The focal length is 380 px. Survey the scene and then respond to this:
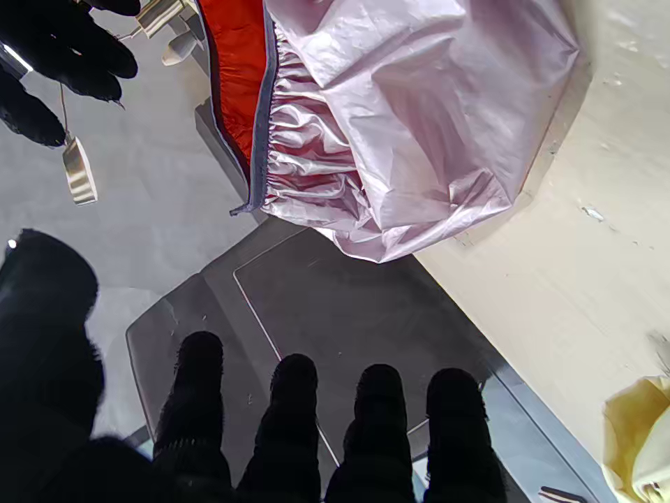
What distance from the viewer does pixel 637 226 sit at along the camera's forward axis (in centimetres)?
18.6

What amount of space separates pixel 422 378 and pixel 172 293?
1.318 feet

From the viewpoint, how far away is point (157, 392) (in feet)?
1.763

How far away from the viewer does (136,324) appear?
0.593 metres

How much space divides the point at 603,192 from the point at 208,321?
0.506m

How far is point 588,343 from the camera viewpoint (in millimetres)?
293

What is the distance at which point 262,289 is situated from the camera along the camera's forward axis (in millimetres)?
564

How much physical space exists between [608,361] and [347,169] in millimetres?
227

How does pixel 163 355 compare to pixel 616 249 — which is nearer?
pixel 616 249

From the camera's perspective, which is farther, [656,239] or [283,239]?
[283,239]

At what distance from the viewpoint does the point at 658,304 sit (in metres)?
0.207

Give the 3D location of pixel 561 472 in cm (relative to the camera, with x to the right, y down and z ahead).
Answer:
(25.1, 24.7, 44.7)

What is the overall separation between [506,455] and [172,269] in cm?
55.6

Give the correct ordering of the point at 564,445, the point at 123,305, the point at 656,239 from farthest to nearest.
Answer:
the point at 123,305, the point at 564,445, the point at 656,239

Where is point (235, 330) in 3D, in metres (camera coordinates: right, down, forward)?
(-0.148, 0.117, 0.548)

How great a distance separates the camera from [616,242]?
0.668ft

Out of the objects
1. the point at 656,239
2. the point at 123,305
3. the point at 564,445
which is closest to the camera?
the point at 656,239

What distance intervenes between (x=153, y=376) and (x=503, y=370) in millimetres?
487

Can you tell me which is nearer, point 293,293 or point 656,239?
point 656,239

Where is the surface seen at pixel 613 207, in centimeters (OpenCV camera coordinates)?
(12.8, -2.0, 19.1)

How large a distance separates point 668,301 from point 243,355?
0.461 meters

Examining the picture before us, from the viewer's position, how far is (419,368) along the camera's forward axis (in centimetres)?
50.6

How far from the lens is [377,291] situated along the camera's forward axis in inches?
21.40
